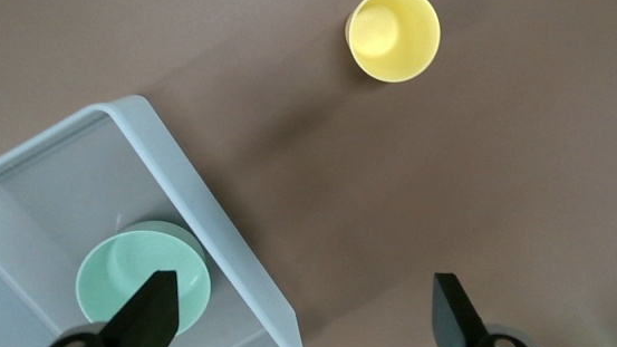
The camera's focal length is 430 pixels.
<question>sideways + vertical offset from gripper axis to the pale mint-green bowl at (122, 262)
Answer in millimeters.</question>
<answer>The gripper should go 212 mm to the left and 115 mm down.</answer>
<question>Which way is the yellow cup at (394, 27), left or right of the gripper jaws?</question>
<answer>I'd say right.</answer>
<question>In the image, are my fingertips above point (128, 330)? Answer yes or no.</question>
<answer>Yes.</answer>
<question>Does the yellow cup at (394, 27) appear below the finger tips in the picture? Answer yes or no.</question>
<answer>No.</answer>
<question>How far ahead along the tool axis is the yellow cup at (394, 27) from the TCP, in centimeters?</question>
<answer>I'd say 27.9 cm.</answer>
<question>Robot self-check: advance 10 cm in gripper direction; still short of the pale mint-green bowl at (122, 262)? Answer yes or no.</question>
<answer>yes</answer>
